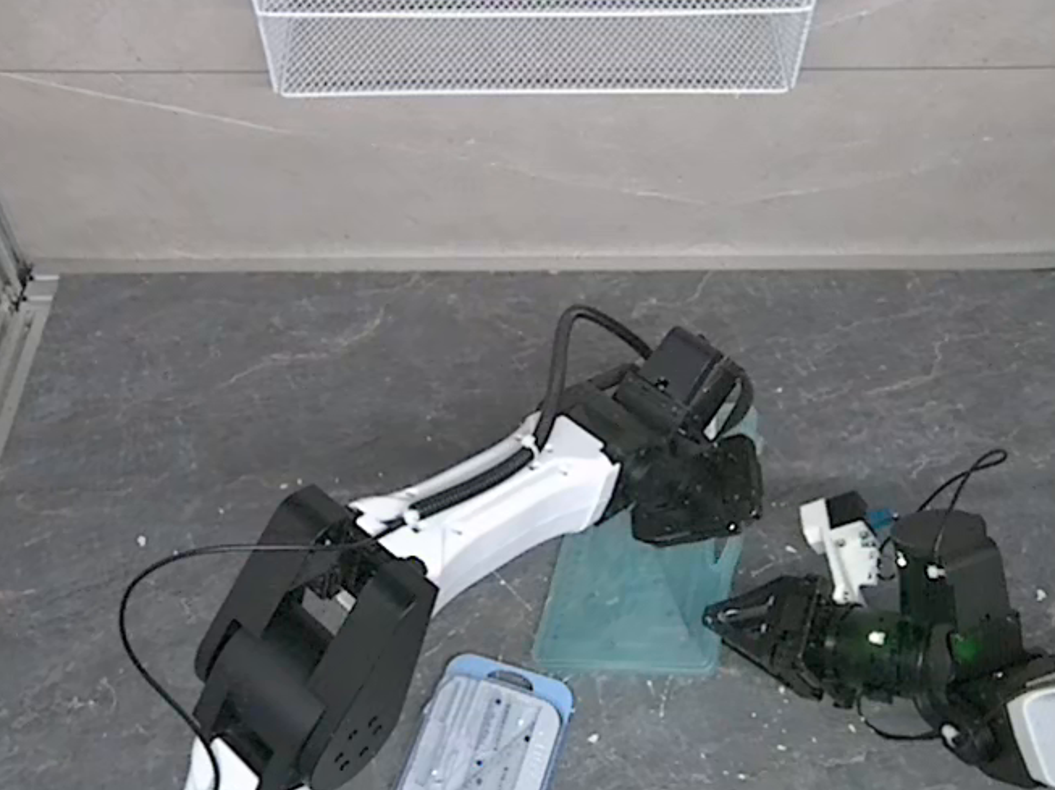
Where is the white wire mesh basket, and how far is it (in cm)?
(700, 4), 90.1 cm
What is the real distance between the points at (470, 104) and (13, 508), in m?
0.56
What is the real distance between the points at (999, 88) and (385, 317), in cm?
63.0
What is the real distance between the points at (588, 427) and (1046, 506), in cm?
54.7
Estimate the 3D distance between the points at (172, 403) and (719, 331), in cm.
54.0
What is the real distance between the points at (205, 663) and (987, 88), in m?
0.89
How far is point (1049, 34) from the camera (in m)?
1.06
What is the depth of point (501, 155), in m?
1.17
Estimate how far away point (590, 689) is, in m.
0.94
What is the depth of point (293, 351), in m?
1.17
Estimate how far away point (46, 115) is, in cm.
112.8
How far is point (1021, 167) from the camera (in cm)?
118.6
